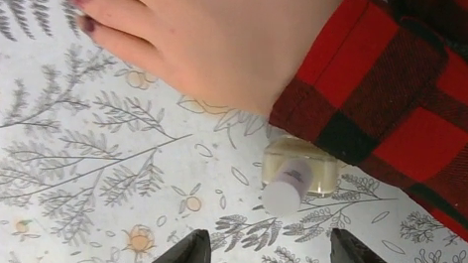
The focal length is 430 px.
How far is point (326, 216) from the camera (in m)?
0.235
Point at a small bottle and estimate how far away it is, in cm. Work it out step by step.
Location: (297, 168)
Edges: (262, 175), (337, 175)
Apparent size = 337 - 262 = 75 px
True size ≈ 3.4 cm
Distance from the camera = focal length × true size / apparent size = 430 × 3.4 / 75 = 19.5 cm
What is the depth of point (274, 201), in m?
0.170
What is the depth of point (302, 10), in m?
0.166
